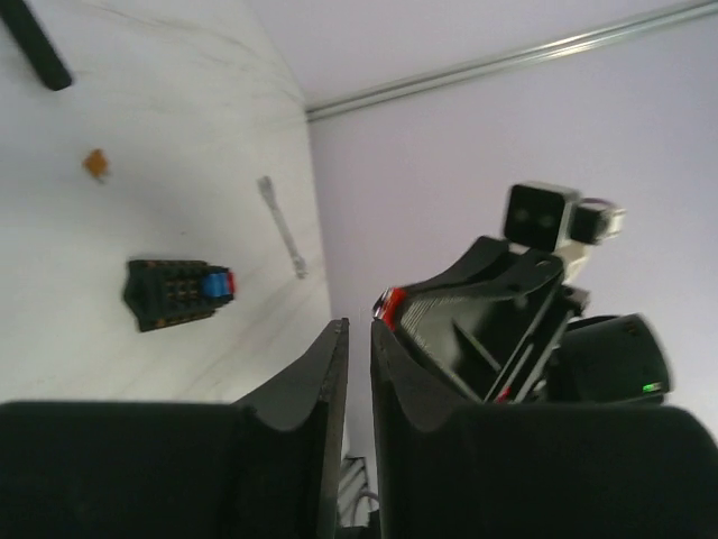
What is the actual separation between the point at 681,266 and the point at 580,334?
0.617 meters

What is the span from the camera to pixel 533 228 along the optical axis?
29.2cm

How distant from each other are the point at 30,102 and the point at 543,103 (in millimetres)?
828

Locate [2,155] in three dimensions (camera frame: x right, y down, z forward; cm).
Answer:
(-19.3, -6.3, 23.5)

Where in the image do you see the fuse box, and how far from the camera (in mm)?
(175, 295), 318 mm

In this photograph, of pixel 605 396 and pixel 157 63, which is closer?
pixel 605 396

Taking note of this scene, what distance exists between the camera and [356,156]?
904mm

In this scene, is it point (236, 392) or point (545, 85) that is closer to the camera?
point (236, 392)

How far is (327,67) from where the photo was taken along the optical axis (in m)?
0.840

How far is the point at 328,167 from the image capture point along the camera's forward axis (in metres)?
0.910

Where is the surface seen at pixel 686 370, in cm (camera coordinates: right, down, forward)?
(54.8, 16.5, 72.8)

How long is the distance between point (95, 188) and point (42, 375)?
12.9 cm

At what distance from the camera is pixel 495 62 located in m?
0.859

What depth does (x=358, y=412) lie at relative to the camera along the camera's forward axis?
0.808 m

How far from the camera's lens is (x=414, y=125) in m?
0.888

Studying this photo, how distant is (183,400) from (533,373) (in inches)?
10.32

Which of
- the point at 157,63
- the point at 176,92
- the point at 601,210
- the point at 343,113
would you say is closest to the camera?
the point at 601,210

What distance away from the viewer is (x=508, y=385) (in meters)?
0.237
